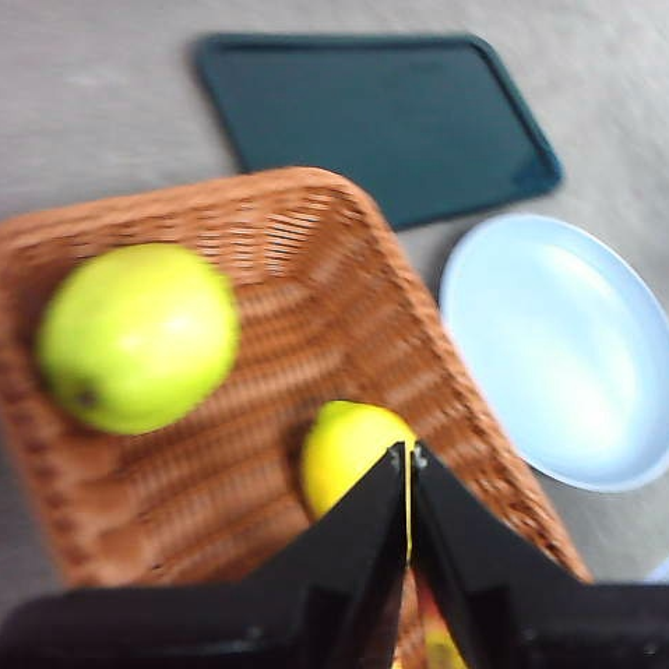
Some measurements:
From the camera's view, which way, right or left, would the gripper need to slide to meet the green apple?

Left.

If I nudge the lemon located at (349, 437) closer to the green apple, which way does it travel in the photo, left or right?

Left.

